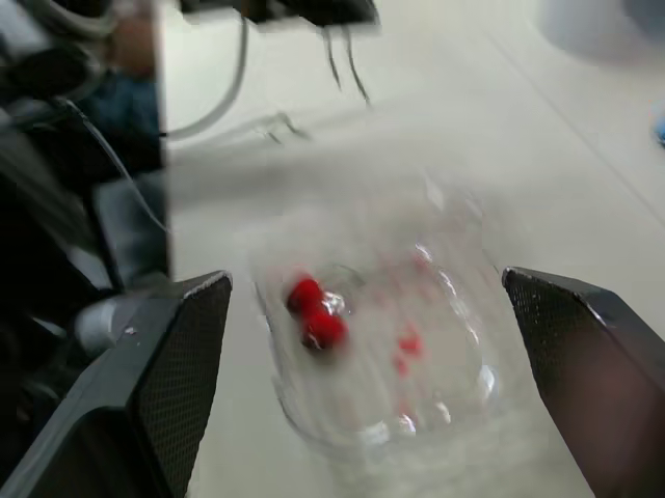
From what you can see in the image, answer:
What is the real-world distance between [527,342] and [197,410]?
0.07 metres

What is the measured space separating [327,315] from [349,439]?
82 millimetres

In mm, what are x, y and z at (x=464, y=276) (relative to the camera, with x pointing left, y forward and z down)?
(-100, 308, 21)

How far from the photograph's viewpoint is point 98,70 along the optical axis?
332mm

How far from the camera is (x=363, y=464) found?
0.25 metres

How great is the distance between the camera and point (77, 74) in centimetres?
32.0

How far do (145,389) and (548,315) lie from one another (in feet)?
0.25

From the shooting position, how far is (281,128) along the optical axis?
0.43m

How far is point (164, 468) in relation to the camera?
0.204 feet

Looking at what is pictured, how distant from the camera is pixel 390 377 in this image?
0.28 m

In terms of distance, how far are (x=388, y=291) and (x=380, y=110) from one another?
8.17 inches

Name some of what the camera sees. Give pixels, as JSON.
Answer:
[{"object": "forked green stem", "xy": [353, 70]}]

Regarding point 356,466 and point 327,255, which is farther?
point 327,255

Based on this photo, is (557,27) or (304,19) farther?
(557,27)

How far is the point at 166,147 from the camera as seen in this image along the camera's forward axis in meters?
0.44

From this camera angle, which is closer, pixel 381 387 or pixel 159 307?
pixel 159 307

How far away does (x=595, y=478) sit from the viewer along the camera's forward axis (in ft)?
0.23

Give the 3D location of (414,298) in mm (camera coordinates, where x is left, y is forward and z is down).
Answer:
(-61, 307, 37)
